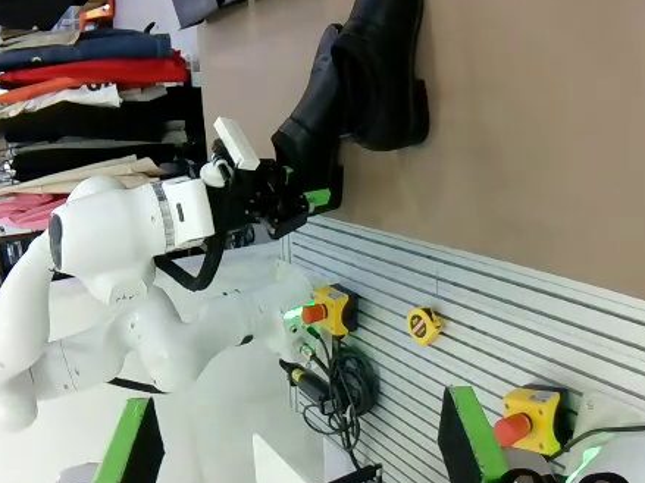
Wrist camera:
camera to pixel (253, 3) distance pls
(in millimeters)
899
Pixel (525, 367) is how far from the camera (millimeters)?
705
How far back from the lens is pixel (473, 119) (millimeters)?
544
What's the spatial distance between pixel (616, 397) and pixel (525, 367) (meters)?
0.153
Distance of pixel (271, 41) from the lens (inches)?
34.2
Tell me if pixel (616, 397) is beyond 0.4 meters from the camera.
yes
